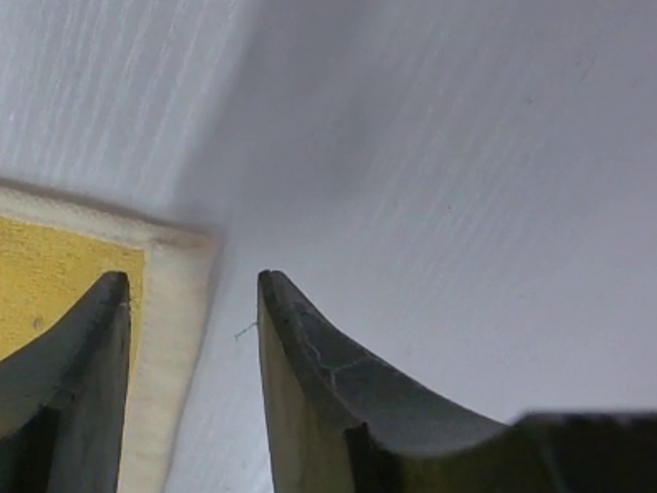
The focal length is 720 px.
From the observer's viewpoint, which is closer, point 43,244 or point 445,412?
point 445,412

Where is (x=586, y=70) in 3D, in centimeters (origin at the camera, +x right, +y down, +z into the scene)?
(5.4, -3.8, 16.3)

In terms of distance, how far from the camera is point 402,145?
168 mm

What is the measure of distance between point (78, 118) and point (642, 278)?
147 millimetres

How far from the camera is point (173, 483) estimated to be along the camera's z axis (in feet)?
0.755

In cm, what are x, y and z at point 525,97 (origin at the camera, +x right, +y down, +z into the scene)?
(4.2, -3.3, 16.5)

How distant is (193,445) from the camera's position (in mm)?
220

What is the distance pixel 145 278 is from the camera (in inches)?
6.90

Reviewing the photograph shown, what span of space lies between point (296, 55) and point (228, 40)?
0.015m

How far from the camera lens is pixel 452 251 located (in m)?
0.188

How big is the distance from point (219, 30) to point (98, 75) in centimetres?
2.8

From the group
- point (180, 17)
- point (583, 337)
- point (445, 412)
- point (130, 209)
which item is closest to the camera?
point (445, 412)

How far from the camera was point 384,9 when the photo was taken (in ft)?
0.487

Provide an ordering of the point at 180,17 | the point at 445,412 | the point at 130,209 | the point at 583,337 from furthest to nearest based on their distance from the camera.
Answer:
the point at 583,337, the point at 130,209, the point at 180,17, the point at 445,412

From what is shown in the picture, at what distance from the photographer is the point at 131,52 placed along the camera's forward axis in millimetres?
145

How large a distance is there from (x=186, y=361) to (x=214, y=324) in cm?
1.6

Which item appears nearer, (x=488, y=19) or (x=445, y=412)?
(x=445, y=412)

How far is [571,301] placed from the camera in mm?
203

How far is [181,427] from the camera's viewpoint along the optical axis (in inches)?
8.47

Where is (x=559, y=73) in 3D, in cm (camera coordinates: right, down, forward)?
(4.9, -3.7, 16.3)

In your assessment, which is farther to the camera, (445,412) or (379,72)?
(379,72)

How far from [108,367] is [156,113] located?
0.066 m

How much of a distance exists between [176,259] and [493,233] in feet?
0.258
